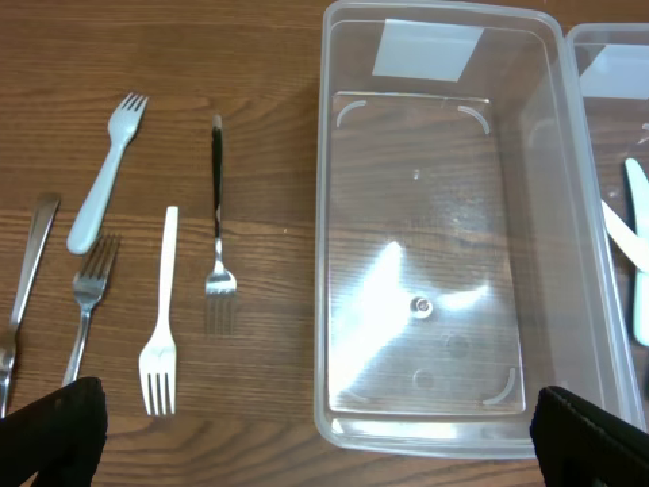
The photo places pixel (238, 321) at a depth of 35.1 centimetres.
Measured from the camera, pixel (142, 121) is 40.1 centimetres away.
The camera sees pixel (596, 413) at a depth of 7.8 centimetres.
The distance from the camera to pixel (363, 226) is 38.3 centimetres.
From the lens, pixel (47, 96) is about 40.3 centimetres away.
